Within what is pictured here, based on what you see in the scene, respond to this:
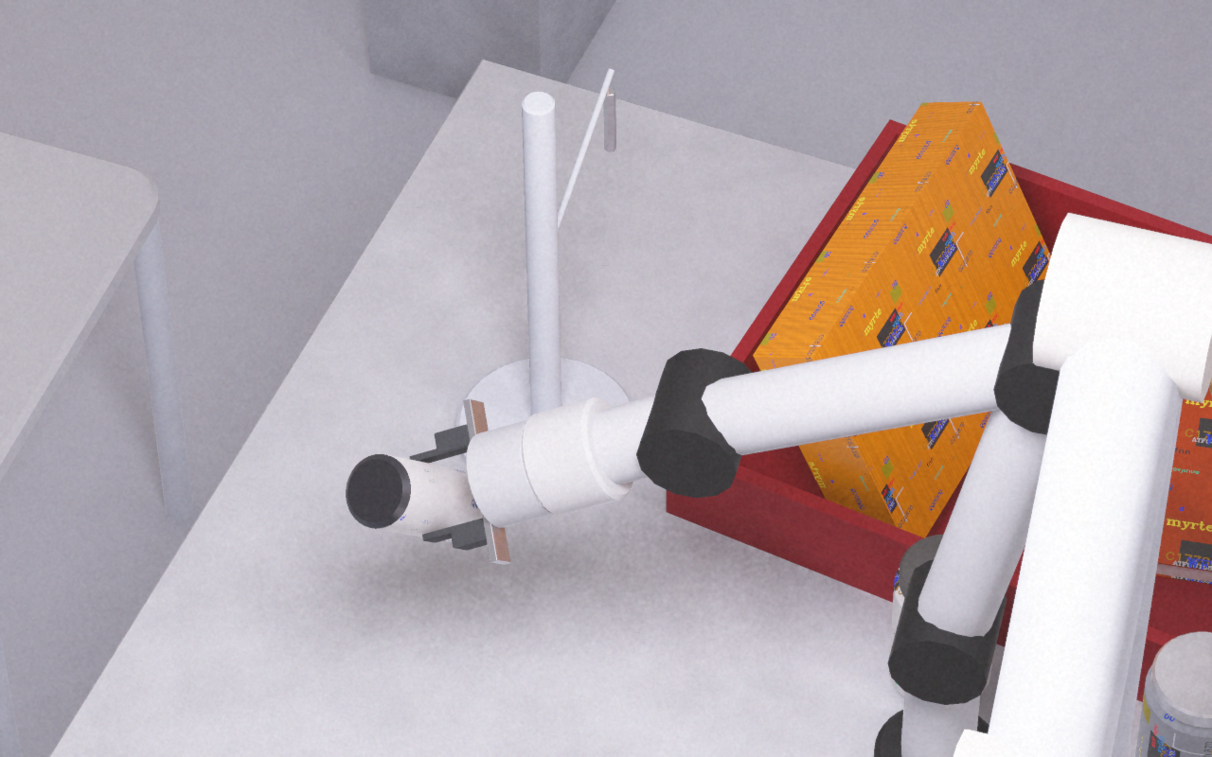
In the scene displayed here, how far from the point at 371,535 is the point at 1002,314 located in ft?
1.717

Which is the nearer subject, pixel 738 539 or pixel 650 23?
pixel 738 539

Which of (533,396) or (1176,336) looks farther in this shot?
(533,396)

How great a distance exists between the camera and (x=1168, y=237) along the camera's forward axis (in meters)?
2.690

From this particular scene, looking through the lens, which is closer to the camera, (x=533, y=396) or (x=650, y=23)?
(x=533, y=396)

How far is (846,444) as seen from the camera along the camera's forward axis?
3.327 m

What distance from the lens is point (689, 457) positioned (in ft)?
10.043

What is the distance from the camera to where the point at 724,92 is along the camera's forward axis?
4793 millimetres

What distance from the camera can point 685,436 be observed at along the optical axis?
3.046 meters

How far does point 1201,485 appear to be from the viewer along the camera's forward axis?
3.441 meters

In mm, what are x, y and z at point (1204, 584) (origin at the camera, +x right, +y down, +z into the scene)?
(459, 158, 3398)

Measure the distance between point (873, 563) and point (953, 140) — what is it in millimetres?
335

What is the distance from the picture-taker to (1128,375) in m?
2.657

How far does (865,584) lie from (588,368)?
0.304 metres

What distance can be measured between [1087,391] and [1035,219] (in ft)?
3.150

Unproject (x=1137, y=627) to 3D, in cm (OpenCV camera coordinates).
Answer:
(34.4, 16.1, 286.5)

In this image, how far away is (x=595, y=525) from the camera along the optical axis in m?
3.444
